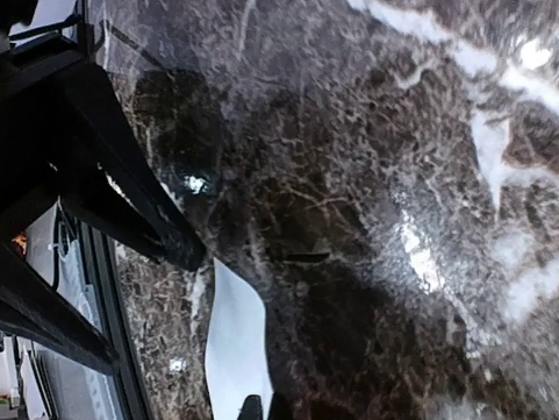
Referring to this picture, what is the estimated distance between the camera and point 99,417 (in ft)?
0.86

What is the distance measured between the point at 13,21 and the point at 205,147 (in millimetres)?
91

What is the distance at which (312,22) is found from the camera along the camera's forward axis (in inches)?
4.46

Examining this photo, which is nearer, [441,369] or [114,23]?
[441,369]

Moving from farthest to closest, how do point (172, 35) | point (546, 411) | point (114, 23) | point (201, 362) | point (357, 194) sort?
point (114, 23) > point (172, 35) > point (201, 362) > point (357, 194) > point (546, 411)

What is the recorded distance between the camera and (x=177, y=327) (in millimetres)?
170

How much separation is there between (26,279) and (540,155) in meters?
0.12

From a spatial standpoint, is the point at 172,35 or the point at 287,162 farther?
the point at 172,35

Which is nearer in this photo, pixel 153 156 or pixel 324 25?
pixel 324 25

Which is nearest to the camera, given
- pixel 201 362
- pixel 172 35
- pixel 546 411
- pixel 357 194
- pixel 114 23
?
pixel 546 411

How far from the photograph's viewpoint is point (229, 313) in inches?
5.49

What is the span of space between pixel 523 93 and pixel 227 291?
0.370 ft

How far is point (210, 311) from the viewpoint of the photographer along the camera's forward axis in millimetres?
149

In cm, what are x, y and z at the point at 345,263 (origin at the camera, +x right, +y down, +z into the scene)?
(1.7, 1.4, 10.2)

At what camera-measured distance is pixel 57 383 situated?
1.321 feet

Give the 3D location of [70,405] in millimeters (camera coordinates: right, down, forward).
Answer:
(-225, 213, 355)

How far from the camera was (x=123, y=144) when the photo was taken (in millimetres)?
123

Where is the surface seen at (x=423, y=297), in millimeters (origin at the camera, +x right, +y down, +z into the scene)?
(32, 20, 84)

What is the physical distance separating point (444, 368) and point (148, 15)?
0.24 metres

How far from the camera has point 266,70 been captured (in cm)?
12.9

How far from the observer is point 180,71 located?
17.8 centimetres

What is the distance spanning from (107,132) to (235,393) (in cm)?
10.2

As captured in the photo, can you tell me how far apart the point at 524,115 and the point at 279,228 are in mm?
77
